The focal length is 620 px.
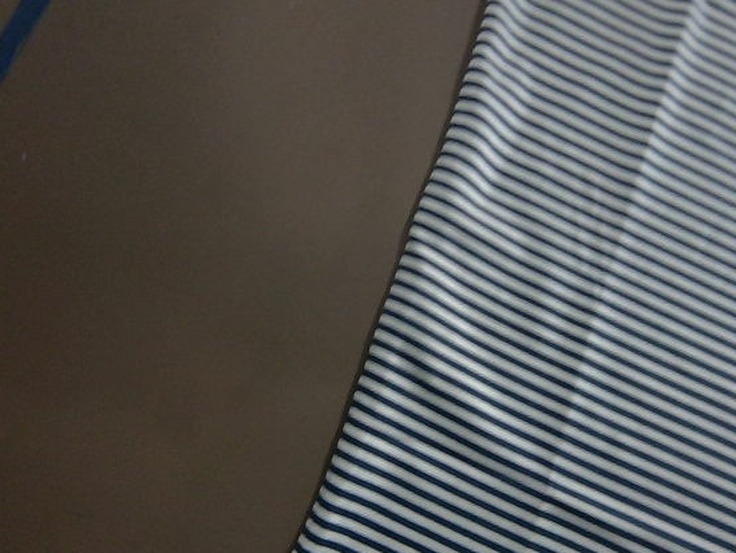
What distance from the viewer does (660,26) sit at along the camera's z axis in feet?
0.858

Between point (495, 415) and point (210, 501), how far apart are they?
0.361 feet

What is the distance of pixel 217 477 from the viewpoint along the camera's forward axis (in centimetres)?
22.8

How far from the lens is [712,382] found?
242 mm

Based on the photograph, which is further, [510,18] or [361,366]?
[510,18]

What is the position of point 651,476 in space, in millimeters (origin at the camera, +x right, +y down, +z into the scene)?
(109, 77, 235)

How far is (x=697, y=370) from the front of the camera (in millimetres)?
242

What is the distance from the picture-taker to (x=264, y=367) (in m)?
0.233

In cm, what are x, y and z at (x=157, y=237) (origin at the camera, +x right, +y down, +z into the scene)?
(-7.9, -1.5, 23.7)

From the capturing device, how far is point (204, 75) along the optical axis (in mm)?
247

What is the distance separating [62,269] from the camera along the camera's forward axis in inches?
9.19

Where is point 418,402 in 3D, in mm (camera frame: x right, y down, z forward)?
(19, 47, 234)

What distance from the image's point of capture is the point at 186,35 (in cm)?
24.8

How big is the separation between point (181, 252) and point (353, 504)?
11.4 cm

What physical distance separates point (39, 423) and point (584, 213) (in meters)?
0.221

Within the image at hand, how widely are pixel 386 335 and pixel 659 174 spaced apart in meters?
0.130

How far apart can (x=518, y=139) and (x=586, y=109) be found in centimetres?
3.2

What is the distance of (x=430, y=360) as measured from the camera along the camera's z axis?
9.24 inches

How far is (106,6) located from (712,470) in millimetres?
298

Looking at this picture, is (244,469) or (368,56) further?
(368,56)
